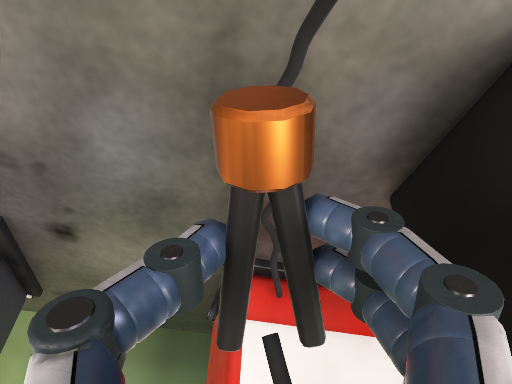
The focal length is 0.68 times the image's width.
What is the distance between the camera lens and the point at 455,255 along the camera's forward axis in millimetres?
217

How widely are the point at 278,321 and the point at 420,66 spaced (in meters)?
0.281

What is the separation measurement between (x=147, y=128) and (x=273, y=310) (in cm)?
23.7

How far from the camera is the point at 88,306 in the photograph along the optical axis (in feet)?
0.256

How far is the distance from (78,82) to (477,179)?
0.852 ft

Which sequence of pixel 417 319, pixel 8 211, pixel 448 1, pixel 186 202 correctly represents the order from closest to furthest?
1. pixel 417 319
2. pixel 448 1
3. pixel 186 202
4. pixel 8 211

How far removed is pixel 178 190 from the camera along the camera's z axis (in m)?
0.317

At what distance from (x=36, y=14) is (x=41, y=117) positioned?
8.2 centimetres

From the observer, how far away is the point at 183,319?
58.5 cm

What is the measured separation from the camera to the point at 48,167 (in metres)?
0.301

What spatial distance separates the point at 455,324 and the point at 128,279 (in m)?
0.071

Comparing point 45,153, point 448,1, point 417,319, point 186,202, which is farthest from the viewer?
point 186,202

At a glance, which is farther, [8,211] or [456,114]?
[8,211]

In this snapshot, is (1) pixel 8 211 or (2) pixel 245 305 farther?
(1) pixel 8 211

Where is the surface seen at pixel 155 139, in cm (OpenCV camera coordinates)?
(-7.7, -4.0, 27.0)

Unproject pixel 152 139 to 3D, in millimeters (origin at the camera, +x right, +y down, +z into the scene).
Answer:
(-79, -40, 270)

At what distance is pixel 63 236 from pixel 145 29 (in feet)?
0.920

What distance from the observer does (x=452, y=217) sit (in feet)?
0.741

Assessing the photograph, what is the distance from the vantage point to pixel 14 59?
8.73 inches

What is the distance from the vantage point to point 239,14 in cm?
19.3

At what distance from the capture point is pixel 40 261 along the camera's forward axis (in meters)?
0.442

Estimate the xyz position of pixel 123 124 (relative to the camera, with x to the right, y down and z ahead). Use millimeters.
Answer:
(-98, -50, 259)

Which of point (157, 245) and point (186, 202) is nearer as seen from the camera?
point (157, 245)
